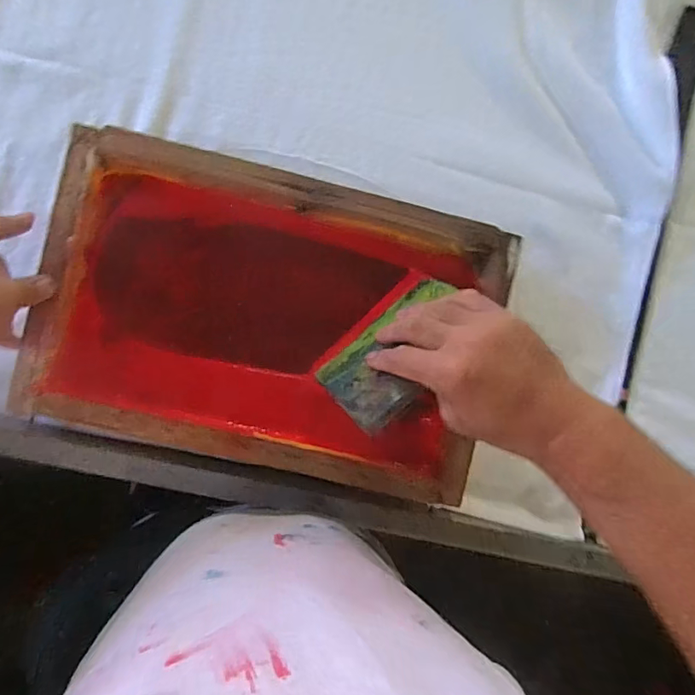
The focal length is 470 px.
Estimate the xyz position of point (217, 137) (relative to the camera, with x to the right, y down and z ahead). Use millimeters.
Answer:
(-129, -203, 434)

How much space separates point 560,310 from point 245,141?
0.361 meters

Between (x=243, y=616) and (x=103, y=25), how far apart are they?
1.709 ft

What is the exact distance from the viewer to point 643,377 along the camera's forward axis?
1.782 ft

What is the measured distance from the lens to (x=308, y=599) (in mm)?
322

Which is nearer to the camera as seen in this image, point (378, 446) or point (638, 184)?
point (378, 446)

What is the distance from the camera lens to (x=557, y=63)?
0.499 metres

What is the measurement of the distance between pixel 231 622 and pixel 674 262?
54.4 cm

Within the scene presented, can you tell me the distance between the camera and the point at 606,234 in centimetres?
52.2

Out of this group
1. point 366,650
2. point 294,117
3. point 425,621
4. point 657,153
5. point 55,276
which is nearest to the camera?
point 366,650

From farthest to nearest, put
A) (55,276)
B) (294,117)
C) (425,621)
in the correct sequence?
(294,117) → (55,276) → (425,621)

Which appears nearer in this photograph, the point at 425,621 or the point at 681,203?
the point at 425,621

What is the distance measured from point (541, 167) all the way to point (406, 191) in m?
0.143

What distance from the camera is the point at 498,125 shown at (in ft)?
1.634

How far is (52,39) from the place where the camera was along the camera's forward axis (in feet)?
1.320

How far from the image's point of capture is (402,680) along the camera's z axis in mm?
275

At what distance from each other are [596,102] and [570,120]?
0.094 feet

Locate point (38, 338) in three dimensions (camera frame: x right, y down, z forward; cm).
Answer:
(-27.3, -0.8, 38.3)

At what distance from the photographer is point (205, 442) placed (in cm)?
41.7

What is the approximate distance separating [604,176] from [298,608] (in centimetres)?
49.6

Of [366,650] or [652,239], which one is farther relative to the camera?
[652,239]

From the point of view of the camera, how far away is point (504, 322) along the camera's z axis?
0.362m

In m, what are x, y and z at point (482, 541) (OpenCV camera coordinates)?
(0.133, 0.200, 0.531)
